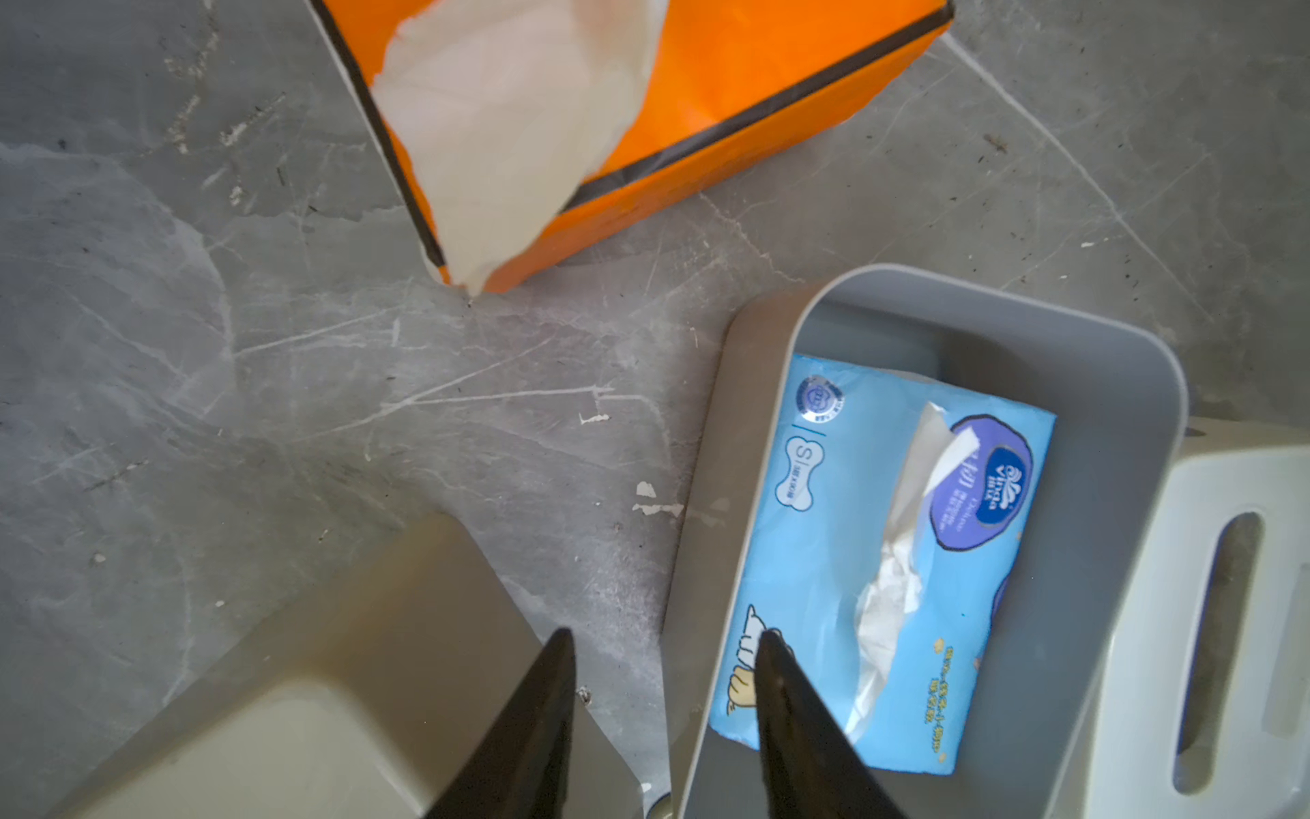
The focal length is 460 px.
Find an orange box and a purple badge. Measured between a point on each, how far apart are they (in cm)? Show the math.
Orange box: pixel (766, 69), depth ≈ 11.6 cm
Purple badge: pixel (980, 493), depth ≈ 15.7 cm
Difference across the image ≈ 13.7 cm
Depth difference = 15.7 - 11.6 = 4.1 cm
Straight-line distance = sqrt(difference across the image^2 + depth difference^2) = sqrt(13.7^2 + 4.1^2) = 14.3 cm
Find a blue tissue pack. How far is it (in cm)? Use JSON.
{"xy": [848, 419], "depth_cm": 15.1}
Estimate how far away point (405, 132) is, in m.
0.089
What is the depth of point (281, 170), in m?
0.181
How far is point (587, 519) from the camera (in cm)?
21.1
